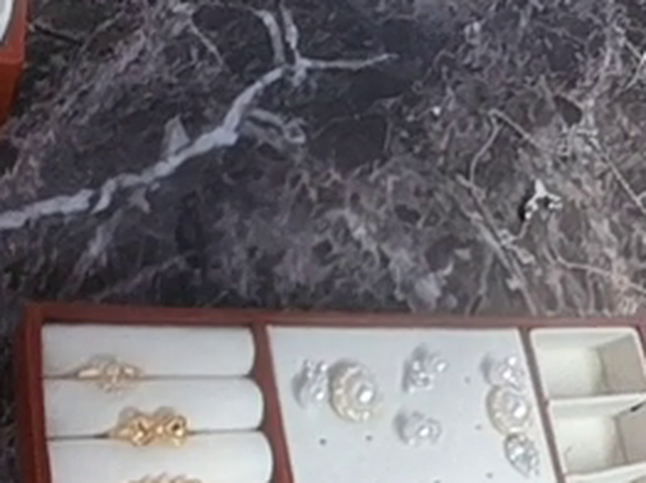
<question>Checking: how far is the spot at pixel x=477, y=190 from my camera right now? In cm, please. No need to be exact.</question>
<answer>About 31 centimetres.</answer>
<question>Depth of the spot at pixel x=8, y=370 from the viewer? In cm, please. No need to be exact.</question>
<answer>About 20 centimetres from the camera.</answer>
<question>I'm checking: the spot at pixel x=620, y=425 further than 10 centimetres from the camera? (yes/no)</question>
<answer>yes</answer>
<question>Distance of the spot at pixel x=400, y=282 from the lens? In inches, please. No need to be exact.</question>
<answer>It's 11 inches away.</answer>
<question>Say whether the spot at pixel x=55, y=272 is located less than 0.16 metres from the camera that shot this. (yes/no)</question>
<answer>no</answer>
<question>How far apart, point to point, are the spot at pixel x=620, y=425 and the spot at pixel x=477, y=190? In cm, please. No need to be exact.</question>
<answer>My estimate is 10 centimetres.</answer>
